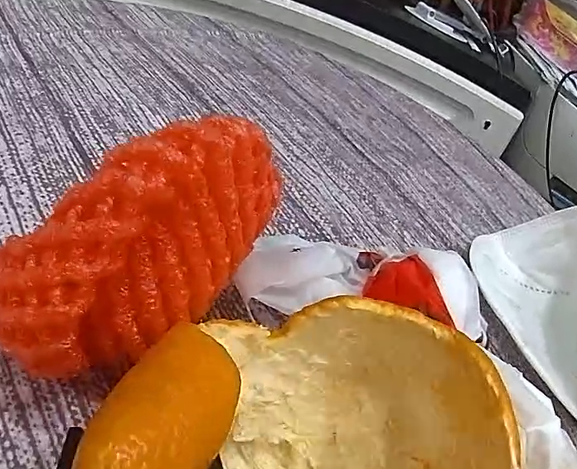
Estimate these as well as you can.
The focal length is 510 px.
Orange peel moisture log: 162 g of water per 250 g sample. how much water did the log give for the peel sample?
162 g
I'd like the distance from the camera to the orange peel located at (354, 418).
About 12.0 cm
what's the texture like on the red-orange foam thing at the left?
It has a bumpy, ribbed net-like texture.
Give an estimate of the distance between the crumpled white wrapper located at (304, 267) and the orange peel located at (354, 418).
About 5.9 cm
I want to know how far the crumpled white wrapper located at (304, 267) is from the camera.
About 16.6 cm
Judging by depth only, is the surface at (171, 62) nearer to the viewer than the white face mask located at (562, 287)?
No
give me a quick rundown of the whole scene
A streaky grey tabletop holds pieces of orange peel, a red-orange foam net and some crumpled white material with a red patch. Something white that looks like a face mask sits at the right edge. Behind the table there's a pale frame or ledge and some clutter in the top right corner.
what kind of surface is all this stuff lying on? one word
Table
